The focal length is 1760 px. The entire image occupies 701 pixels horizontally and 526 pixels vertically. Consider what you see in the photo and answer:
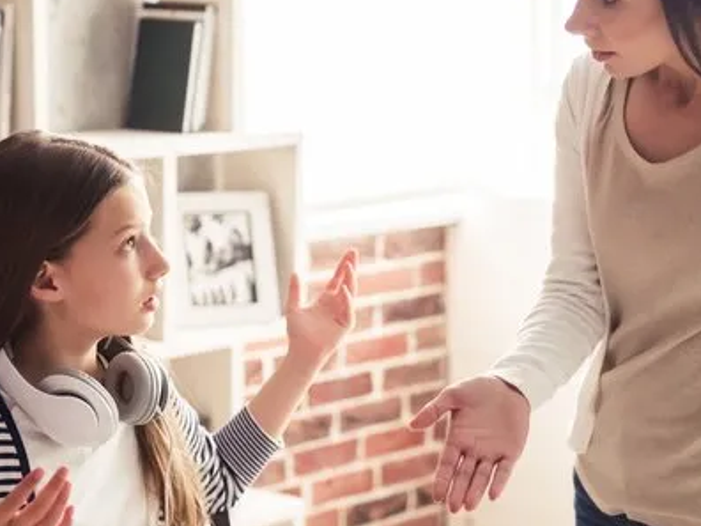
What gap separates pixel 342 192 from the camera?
4.24m

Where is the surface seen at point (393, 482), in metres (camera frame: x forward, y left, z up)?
(4.45, -0.11, -0.56)

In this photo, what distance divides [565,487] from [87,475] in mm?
2427

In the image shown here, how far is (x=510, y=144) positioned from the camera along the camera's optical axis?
456 cm

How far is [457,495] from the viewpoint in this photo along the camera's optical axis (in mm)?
1995

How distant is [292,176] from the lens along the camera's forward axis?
11.4 ft

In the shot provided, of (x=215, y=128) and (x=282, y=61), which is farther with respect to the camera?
(x=282, y=61)

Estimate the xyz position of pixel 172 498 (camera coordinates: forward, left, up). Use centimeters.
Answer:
(218, 22, -29)

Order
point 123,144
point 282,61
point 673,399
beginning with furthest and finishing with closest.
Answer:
point 282,61, point 123,144, point 673,399

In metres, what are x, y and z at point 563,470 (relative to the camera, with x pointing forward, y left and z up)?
(4.39, -0.54, -0.52)

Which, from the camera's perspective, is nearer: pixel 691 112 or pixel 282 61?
pixel 691 112

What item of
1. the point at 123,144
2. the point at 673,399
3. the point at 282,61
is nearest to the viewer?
the point at 673,399

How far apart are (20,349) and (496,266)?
2.38 m

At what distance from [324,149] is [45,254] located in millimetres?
2066

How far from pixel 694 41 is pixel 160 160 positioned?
4.86 ft

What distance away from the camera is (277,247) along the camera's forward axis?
11.5ft

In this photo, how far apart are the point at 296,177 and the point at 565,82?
1.22 m

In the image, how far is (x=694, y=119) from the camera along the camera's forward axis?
2129 mm

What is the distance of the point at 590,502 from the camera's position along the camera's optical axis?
86.9 inches

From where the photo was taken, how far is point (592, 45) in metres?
2.07

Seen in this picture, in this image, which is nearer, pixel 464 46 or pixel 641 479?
pixel 641 479

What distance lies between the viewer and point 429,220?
4408mm

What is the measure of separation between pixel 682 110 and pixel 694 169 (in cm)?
10
